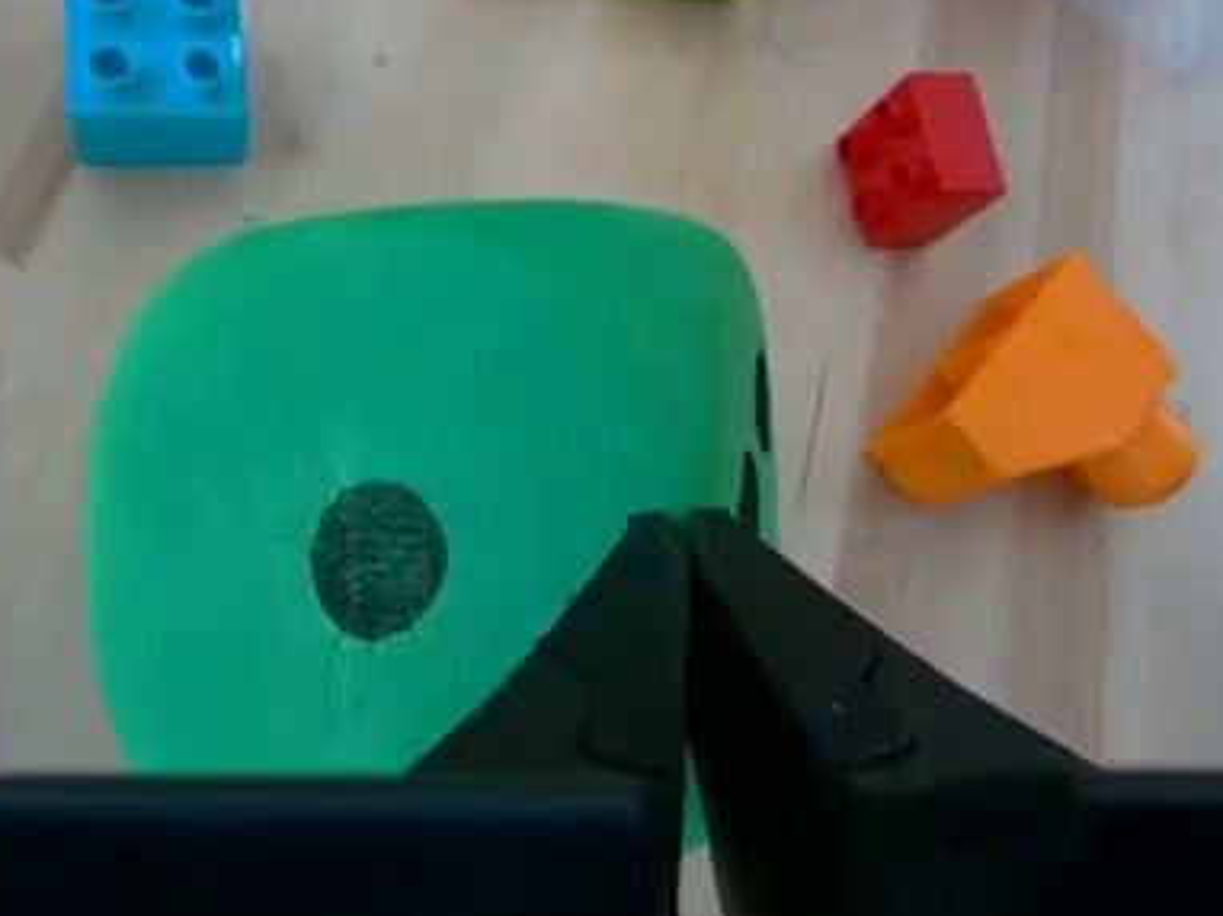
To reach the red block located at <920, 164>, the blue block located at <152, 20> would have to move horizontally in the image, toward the right.
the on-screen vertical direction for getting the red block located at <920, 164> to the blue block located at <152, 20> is up
